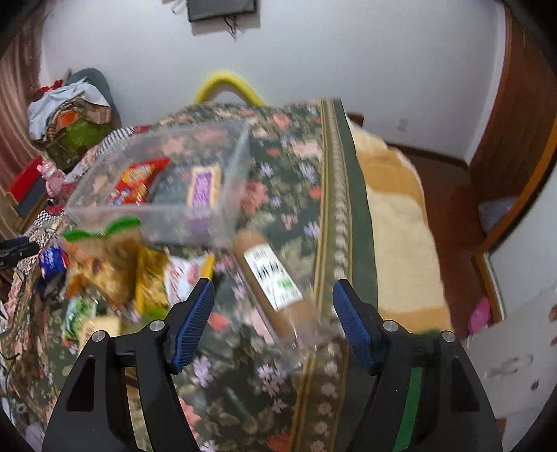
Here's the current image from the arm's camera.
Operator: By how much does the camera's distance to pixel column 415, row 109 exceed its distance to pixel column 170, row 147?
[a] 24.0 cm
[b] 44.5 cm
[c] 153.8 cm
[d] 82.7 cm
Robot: [d]
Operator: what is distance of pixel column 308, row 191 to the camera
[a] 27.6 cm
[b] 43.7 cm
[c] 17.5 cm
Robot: [a]
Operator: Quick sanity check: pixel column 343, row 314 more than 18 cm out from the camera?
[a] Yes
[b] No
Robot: [b]
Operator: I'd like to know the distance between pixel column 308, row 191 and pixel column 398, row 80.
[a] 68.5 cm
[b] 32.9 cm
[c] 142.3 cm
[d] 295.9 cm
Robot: [c]
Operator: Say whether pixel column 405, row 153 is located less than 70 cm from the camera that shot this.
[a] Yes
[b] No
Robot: [b]
